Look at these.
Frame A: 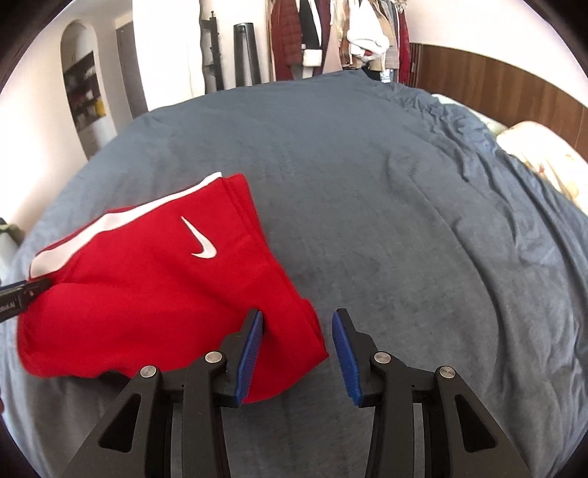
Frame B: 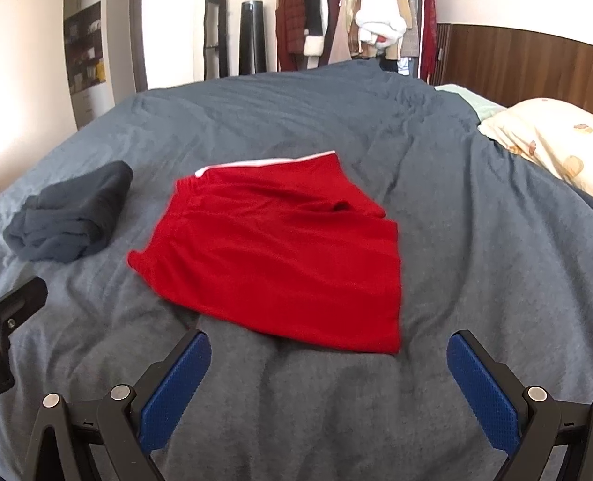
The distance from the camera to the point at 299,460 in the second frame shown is 15.1 cm.
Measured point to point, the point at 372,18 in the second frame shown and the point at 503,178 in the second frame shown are 131.1 cm apart.
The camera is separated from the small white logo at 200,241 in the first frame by 15.8 cm.
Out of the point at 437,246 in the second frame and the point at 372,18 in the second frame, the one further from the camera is the point at 372,18 in the second frame.
